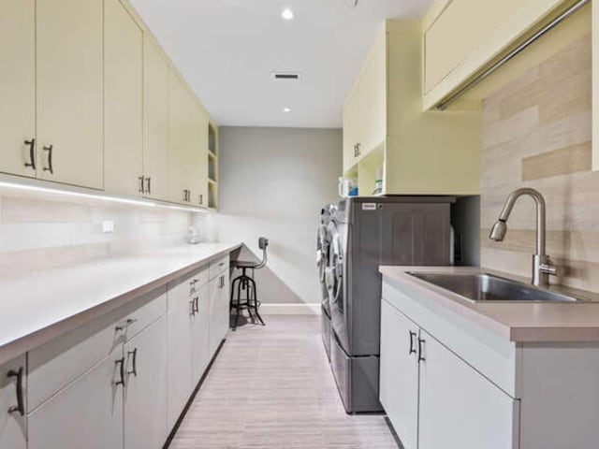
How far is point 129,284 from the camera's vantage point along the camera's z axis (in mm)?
1323

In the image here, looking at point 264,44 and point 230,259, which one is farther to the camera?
point 230,259

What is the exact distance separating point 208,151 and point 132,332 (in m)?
2.75

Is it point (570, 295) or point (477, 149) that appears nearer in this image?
point (570, 295)

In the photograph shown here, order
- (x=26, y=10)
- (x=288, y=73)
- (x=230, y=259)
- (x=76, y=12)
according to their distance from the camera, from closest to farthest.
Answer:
(x=26, y=10) < (x=76, y=12) < (x=288, y=73) < (x=230, y=259)

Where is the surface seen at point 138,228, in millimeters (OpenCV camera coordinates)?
(-1338, 35, 2729)

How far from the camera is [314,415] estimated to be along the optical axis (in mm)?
2055

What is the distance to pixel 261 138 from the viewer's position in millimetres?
4281

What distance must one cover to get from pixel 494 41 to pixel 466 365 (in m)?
1.27

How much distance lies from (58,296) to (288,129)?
3.57m

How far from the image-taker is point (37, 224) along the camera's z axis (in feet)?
5.39

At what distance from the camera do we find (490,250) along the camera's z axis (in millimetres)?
1913

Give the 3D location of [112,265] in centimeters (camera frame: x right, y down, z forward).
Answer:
(-110, 24, 192)

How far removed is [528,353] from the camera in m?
0.85

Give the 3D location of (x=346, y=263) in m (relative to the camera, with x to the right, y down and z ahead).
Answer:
(0.30, 0.24, 2.04)

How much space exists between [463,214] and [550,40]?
1.16 meters

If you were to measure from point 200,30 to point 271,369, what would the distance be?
8.36ft

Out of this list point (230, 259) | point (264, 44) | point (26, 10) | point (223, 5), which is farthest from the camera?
point (230, 259)

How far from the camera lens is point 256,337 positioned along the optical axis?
3434 millimetres

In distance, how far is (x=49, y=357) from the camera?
85cm

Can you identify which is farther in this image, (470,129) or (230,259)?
(230,259)

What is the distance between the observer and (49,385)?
2.80 feet

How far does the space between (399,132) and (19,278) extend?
214cm
